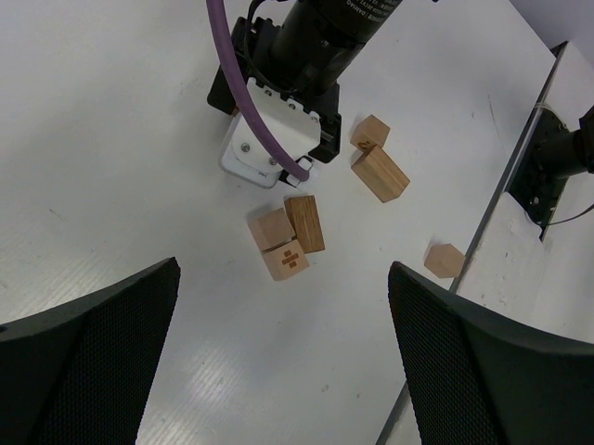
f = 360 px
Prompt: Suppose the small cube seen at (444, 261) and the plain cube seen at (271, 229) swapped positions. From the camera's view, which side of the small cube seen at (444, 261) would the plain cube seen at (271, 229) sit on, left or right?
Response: Right

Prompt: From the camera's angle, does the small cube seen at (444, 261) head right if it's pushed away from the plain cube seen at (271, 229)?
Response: Yes

